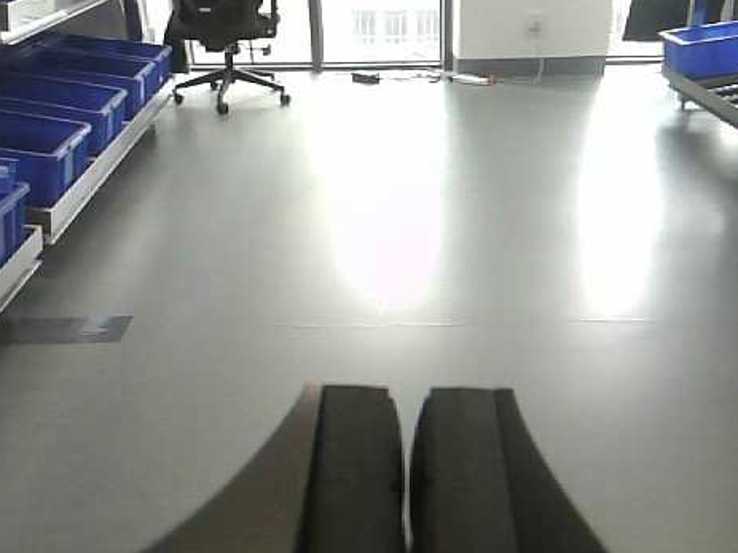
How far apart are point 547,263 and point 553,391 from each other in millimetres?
741

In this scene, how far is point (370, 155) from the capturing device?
368.8 cm

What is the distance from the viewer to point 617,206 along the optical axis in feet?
9.71

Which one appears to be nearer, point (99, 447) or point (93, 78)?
point (99, 447)

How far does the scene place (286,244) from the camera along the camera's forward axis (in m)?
2.67

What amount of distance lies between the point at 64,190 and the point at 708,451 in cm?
189.0

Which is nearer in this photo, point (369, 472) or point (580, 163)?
point (369, 472)

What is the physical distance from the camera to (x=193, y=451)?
5.319 feet

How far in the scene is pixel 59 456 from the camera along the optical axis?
1618mm

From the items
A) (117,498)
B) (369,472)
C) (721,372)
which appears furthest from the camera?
(721,372)

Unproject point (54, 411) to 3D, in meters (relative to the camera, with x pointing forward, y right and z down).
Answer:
(1.762, -0.691, 0.298)

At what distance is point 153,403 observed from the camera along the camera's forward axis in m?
1.79

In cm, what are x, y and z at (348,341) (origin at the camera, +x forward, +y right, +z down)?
(203.5, -5.5, 17.0)

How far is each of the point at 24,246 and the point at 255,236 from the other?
0.83 metres

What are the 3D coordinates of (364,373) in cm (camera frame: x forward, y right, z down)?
(188.4, -1.3, 23.3)

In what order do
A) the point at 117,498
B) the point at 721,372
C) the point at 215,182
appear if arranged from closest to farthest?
the point at 117,498, the point at 721,372, the point at 215,182

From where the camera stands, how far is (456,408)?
0.346 feet

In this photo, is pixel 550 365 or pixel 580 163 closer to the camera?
pixel 550 365

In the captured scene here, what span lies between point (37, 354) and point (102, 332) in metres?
0.17

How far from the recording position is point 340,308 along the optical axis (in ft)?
7.25

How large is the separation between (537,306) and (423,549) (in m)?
2.14

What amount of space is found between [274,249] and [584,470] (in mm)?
1398

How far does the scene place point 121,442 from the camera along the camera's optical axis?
5.451 ft
